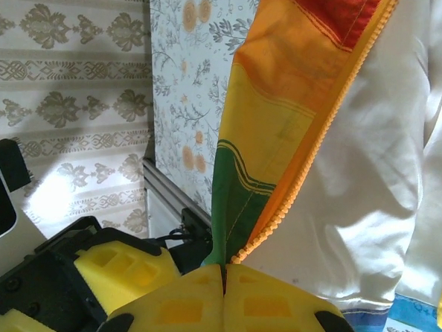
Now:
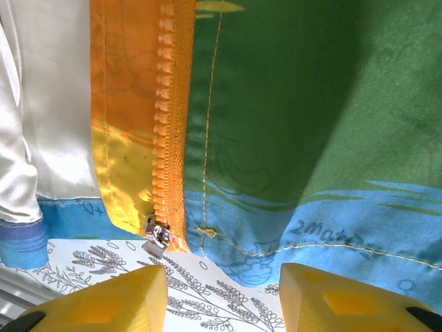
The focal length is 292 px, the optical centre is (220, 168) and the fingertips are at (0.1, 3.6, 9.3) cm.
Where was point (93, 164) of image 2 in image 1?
[441, 287]
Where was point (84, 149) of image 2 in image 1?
[435, 276]
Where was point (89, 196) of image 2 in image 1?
[423, 300]
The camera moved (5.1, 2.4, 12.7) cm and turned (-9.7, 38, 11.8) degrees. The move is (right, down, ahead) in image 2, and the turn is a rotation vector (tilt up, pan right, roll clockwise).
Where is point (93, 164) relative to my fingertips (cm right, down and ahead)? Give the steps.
In image 1: (441, 287)
Lens distortion: small
Without the rotation = (441, 287) rotated by (9.7, -38, -11.8) degrees = (223, 195)
Shift in x = 223 - 93 = 130 px
Pixels from centre = 223 - 220 = 3 px
Depth = (focal length × move right - pixels from centre × move ahead) / shift = (292 × 5.1 - 3 × 12.7) / 130 = (1489.2 - 38.1) / 130 = 1451.1 / 130 = 11.2 cm
Right of the camera = (x - centre x) × depth / focal length = (93 - 220) × 11.2 / 292 = -4.9 cm
Down from the camera = (y - centre y) × depth / focal length = (164 - 168) × 11.2 / 292 = -0.2 cm
Offset = (right, down, depth) - fingertips = (-4.9, -0.2, 11.2) - (0.1, 3.6, 9.3) = (-5.0, -3.8, 1.9) cm
Would closing now pinch that exact spot? no
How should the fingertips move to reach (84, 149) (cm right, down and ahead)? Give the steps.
In image 1: (435, 276)
Lens distortion: small
Without the rotation = (435, 276) rotated by (9.7, -38, -11.8) degrees = (218, 188)
Shift in x = 218 - 84 = 134 px
Pixels from centre = 218 - 220 = -2 px
Depth = (focal length × move right - pixels from centre × move ahead) / shift = (292 × 5.1 - (-2) × 12.7) / 134 = (1489.2 - (-25.4)) / 134 = 1514.6 / 134 = 11.3 cm
Right of the camera = (x - centre x) × depth / focal length = (84 - 220) × 11.3 / 292 = -5.3 cm
Down from the camera = (y - centre y) × depth / focal length = (149 - 168) × 11.3 / 292 = -0.7 cm
Offset = (right, down, depth) - fingertips = (-5.3, -0.7, 11.3) - (0.1, 3.6, 9.3) = (-5.4, -4.3, 2.0) cm
Would closing now pinch that exact spot? no
